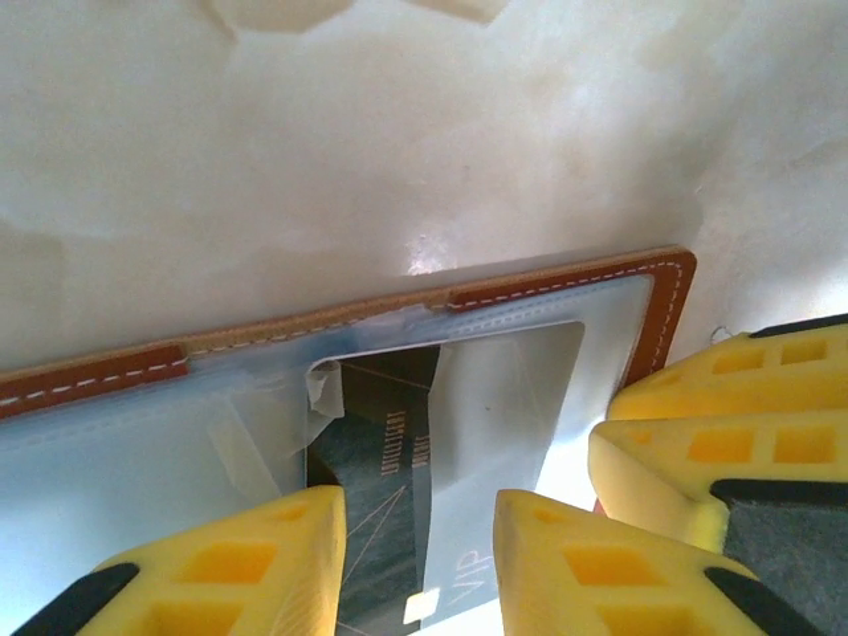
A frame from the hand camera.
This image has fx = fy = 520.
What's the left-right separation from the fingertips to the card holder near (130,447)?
Left: 45 mm
